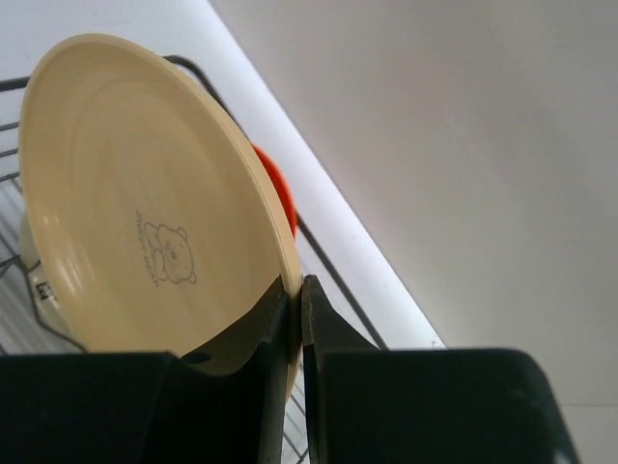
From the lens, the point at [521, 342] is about 550 millimeters away.
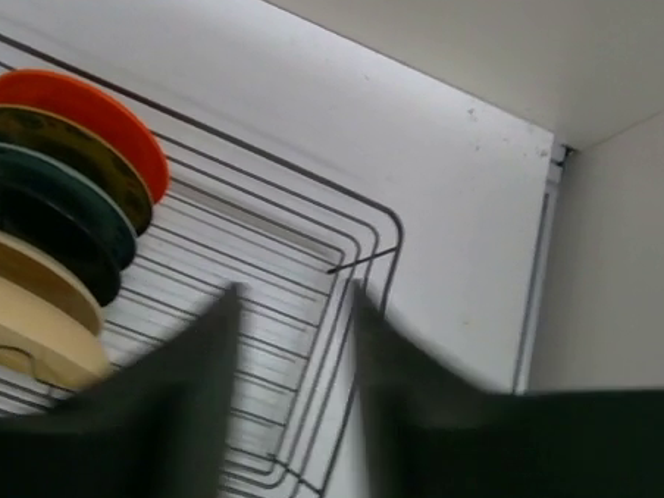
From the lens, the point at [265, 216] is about 560 millimeters away.
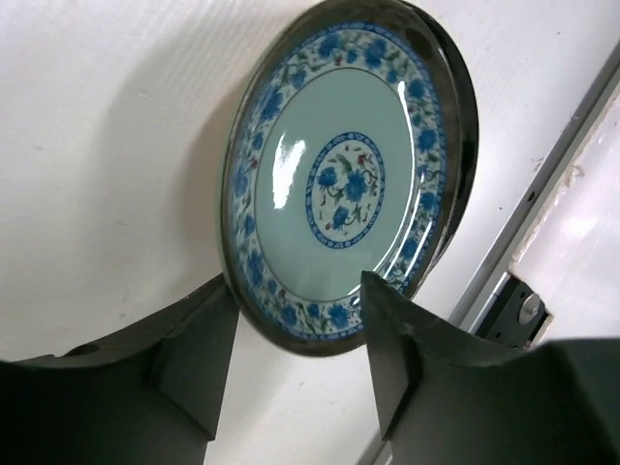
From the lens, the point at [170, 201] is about 154 millimeters away.
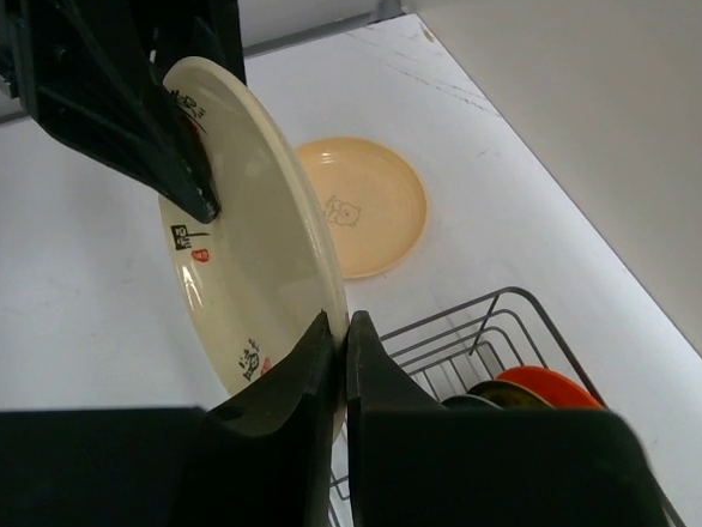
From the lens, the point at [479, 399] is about 366 millimeters away.
